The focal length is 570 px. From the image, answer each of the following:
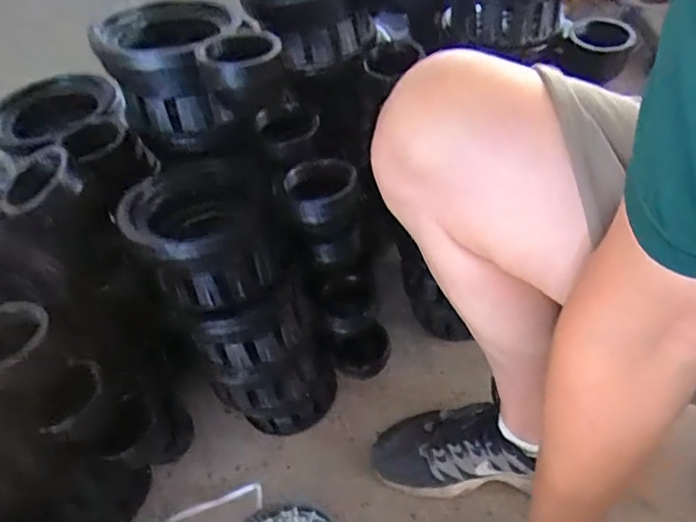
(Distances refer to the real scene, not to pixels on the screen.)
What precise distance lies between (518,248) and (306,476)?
476mm

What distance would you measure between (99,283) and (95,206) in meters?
0.090

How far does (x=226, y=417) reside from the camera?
0.797 m

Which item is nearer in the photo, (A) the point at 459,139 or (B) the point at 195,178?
(A) the point at 459,139

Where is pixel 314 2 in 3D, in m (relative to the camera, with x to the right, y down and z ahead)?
(-0.032, -0.271, 0.629)

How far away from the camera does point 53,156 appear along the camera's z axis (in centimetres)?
56.4

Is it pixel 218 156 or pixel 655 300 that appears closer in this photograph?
pixel 655 300

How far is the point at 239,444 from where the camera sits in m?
0.777

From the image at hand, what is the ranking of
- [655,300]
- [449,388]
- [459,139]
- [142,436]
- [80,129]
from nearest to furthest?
[655,300] → [459,139] → [142,436] → [80,129] → [449,388]

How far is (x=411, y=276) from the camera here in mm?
754

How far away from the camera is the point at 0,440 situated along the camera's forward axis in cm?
52.4

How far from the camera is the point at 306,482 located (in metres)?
0.731

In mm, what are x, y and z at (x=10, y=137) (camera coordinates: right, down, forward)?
(-369, -134, 692)

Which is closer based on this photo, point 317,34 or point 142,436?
point 142,436

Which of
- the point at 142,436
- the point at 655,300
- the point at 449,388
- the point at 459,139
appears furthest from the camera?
the point at 449,388

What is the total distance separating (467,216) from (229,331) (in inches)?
11.20

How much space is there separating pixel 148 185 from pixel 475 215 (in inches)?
13.99

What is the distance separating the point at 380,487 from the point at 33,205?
1.622 feet

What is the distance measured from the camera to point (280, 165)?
2.188 feet

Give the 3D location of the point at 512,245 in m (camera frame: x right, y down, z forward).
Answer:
(0.121, -0.011, 0.405)

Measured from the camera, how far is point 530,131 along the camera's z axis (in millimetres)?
377

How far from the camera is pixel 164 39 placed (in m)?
0.690

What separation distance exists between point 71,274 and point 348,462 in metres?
0.398
